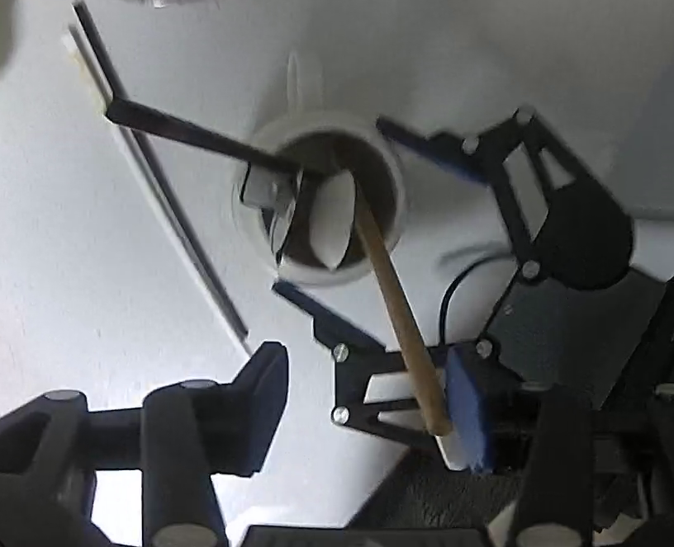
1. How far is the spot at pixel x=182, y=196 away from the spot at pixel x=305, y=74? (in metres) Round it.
My estimate is 0.11 meters.
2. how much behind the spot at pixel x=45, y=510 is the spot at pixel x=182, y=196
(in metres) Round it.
Something like 0.33 meters.
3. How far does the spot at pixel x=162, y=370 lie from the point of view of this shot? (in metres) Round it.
Estimated at 0.41 meters.
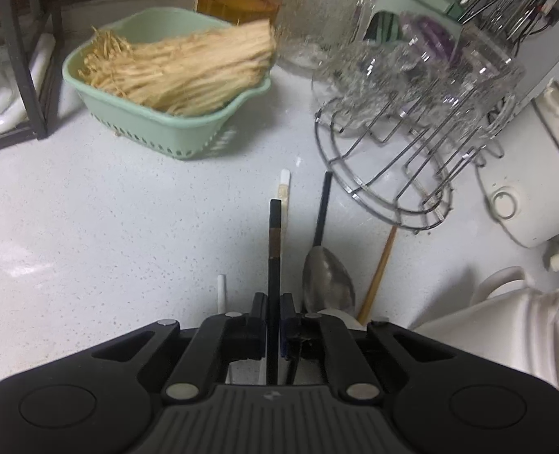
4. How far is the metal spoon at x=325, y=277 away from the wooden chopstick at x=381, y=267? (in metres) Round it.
My estimate is 0.07 meters.
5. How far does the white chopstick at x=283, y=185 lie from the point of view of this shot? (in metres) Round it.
Estimated at 0.24 meters.
